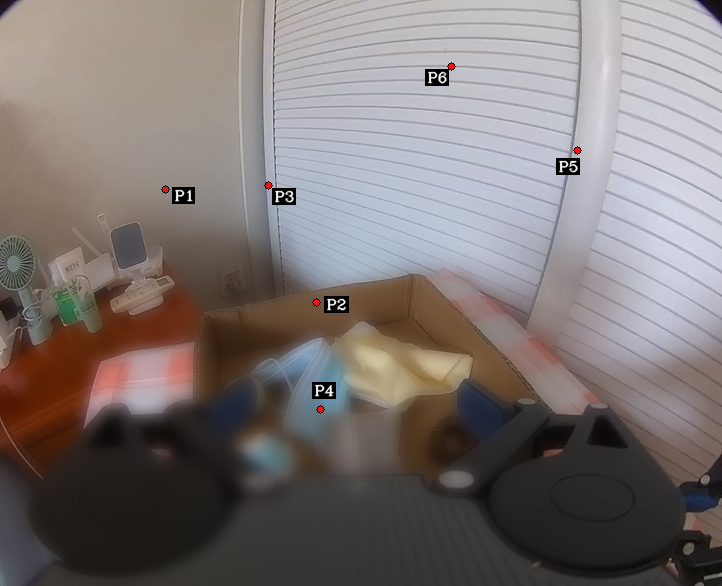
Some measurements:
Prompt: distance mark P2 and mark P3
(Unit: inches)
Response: ~24.6 inches.

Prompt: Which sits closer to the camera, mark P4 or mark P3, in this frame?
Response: Mark P4.

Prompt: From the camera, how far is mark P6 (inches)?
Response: ~15.4 inches.

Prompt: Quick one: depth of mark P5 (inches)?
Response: ~11.5 inches.

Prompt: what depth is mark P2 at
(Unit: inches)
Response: ~14.2 inches.

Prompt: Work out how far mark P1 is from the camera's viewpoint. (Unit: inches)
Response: ~27.9 inches.

